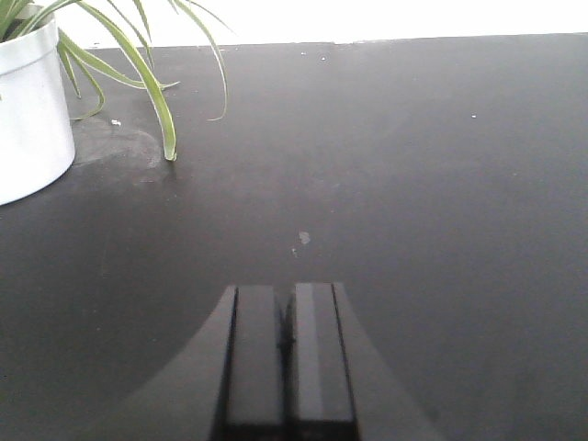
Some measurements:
Which is farther out, the surface at [202, 279] or the surface at [353, 122]?
The surface at [353, 122]
how far away is the surface at [389, 288] from the camera in this shot
29.6cm
Find the real distance, not the image one, between the surface at [389, 288] and the surface at [410, 337].
3.9cm
Can you tell me whether the surface at [99, 97] or the surface at [226, 297] is closer to the camera?
The surface at [226, 297]
Find the distance between the surface at [353, 379] and the camera.
8.2cm
What depth does the camera see the surface at [410, 337] at?
26.4cm
Measure the straight-line distance from the surface at [99, 97] to the surface at [353, 122].
31.0cm
